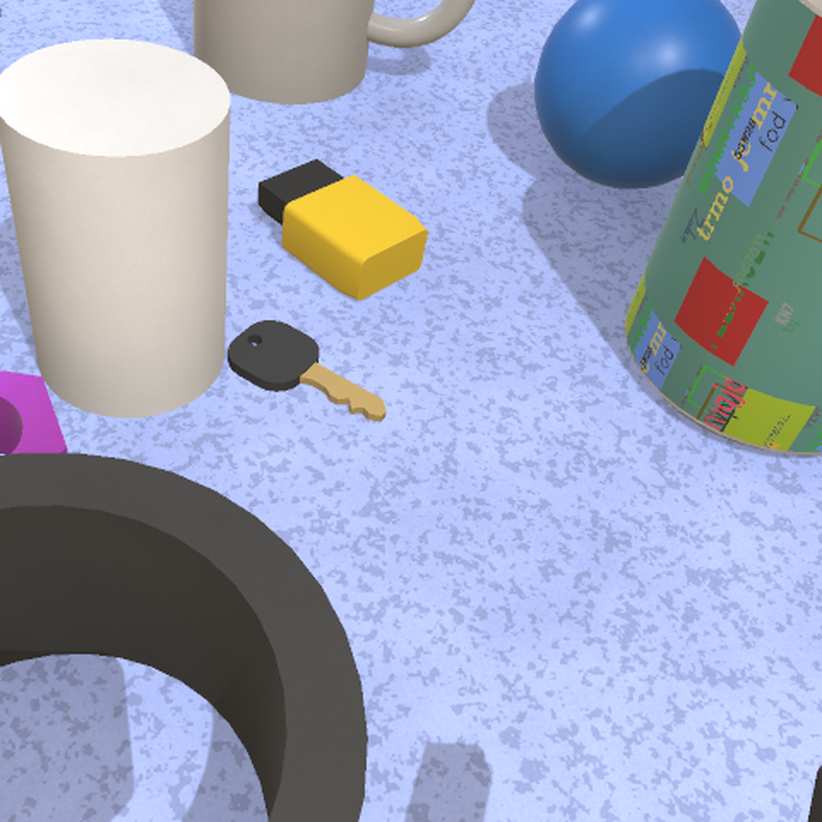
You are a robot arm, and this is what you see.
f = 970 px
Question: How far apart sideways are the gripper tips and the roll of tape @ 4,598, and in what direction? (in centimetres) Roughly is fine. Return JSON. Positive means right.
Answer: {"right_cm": -6}

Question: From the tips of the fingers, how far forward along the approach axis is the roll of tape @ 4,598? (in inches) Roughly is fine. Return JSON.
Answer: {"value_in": 3}

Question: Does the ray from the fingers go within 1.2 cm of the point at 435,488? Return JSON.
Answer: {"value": false}

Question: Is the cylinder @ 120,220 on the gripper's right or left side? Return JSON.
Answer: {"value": "left"}

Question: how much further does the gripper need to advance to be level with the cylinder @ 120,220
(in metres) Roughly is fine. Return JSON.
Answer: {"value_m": 0.11}

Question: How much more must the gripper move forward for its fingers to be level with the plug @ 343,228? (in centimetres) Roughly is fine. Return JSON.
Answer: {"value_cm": 19}

